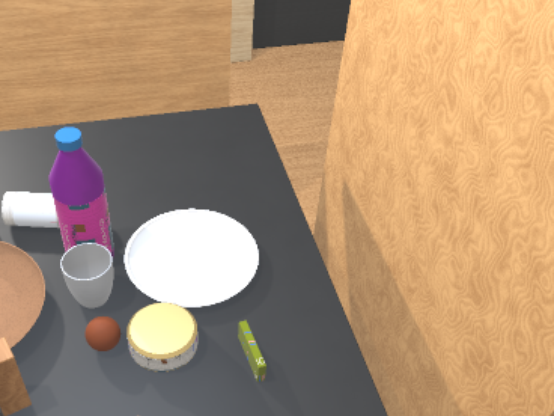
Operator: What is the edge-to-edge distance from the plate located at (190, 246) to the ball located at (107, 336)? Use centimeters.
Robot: 6.2
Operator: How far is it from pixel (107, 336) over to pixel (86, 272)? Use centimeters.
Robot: 12.3
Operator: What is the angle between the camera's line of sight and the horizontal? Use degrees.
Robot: 42
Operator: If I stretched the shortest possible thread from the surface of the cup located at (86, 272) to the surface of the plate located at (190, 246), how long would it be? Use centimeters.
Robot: 2.5
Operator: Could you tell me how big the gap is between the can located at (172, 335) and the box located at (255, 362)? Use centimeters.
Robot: 5.1
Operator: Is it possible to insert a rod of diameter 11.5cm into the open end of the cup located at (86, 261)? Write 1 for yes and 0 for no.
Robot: 0
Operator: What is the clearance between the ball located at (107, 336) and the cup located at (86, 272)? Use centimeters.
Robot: 3.1
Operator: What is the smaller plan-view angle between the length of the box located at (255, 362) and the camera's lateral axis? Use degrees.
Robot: 69
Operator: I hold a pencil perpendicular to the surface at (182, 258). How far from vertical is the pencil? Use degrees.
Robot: 0
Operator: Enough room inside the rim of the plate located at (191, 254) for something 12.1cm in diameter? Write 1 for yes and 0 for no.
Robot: 1
